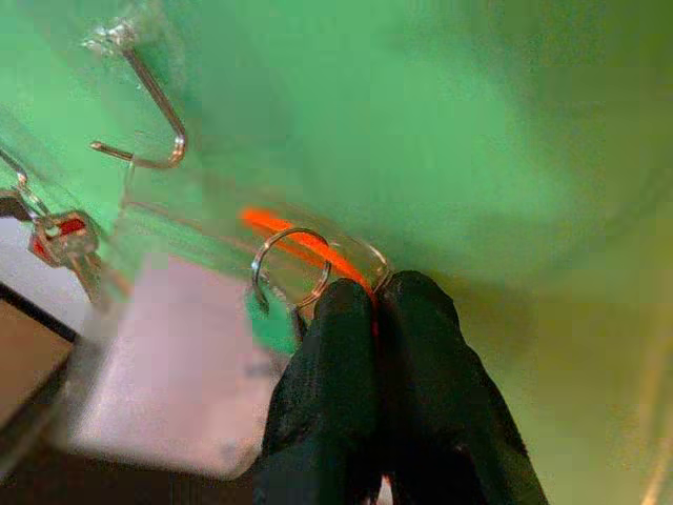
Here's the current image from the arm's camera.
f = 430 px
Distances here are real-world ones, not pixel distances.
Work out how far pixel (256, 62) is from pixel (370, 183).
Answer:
approximately 3.2 cm
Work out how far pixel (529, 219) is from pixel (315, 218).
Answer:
approximately 4.8 cm
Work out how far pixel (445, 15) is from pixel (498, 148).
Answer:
approximately 2.2 cm
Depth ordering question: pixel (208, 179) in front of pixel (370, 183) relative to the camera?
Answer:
nope
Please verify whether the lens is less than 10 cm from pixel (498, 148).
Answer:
yep
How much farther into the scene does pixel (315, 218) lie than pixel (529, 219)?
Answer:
approximately 2.7 cm
